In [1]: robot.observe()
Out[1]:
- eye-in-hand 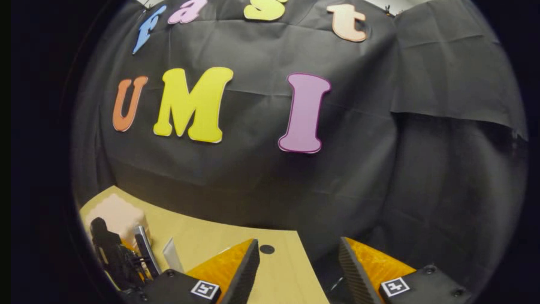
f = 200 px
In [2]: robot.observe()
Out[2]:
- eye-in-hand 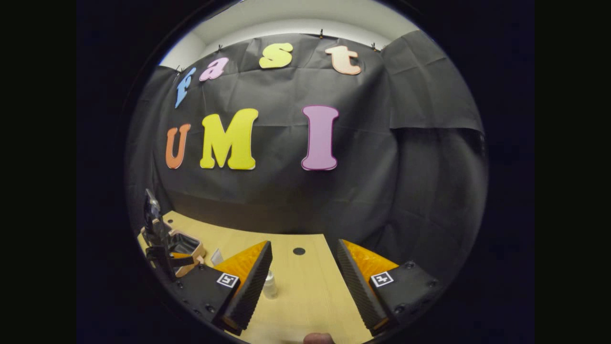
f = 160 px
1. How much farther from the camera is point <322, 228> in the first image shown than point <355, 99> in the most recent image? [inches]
6.0 inches
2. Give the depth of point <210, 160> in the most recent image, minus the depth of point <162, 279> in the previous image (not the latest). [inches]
25.0 inches
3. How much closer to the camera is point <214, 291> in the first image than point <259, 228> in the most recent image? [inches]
29.0 inches
